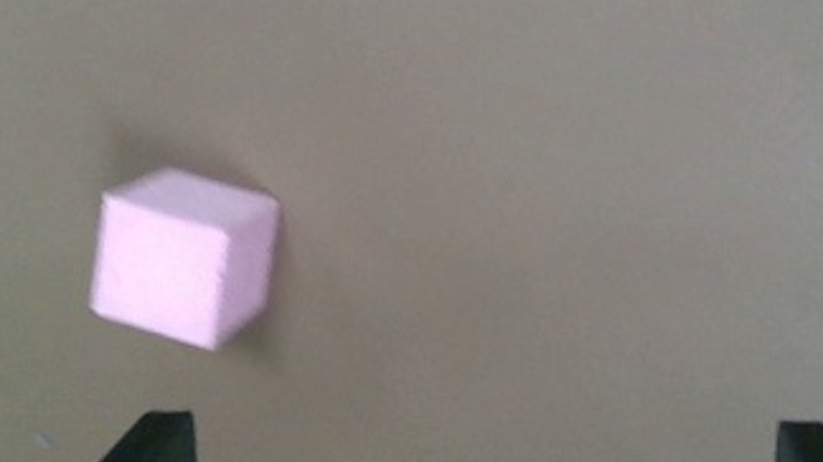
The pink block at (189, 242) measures 3 inches across.
